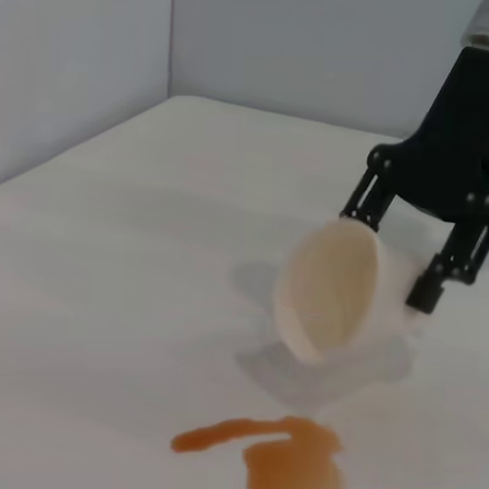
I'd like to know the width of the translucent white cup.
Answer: 8.4 centimetres.
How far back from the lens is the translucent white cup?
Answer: 41.6 centimetres.
